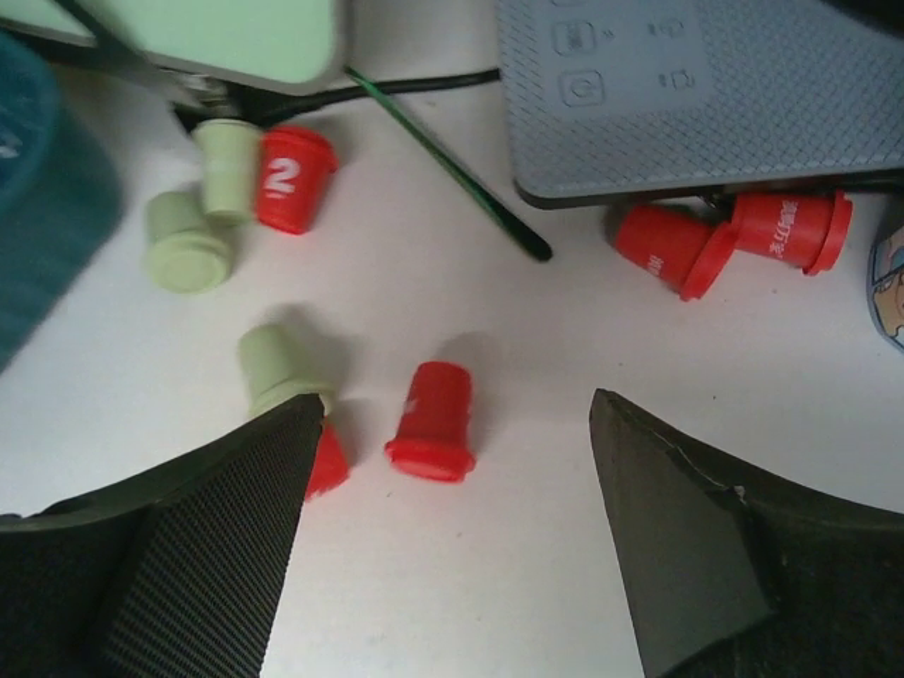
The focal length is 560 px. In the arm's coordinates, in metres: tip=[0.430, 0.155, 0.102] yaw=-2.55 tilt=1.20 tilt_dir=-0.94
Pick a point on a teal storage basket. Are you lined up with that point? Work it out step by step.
Teal storage basket: pixel (61, 197)
Going straight down, the gripper lands at: (458, 443)
Error right in the picture ≈ -0.169 m
Error up in the picture ≈ 0.104 m
Picture right, in the arm's axes = (cos(yaw), sin(yaw)) = (cos(-2.55), sin(-2.55)) = (-0.830, -0.558)
Picture up, in the arm's axes = (-sin(yaw), cos(yaw)) = (0.558, -0.830)
Move = error right * picture right + error up * picture up = -0.169 * (-0.830, -0.558) + 0.104 * (0.558, -0.830) = (0.198, 0.008) m
New position = tip + move = (0.430, 0.155) + (0.198, 0.008) = (0.628, 0.163) m
Length of the move = sqrt(0.198^2 + 0.008^2) = 0.198 m
Lined up (within 0.02 m)? 0.198 >= 0.02, so no
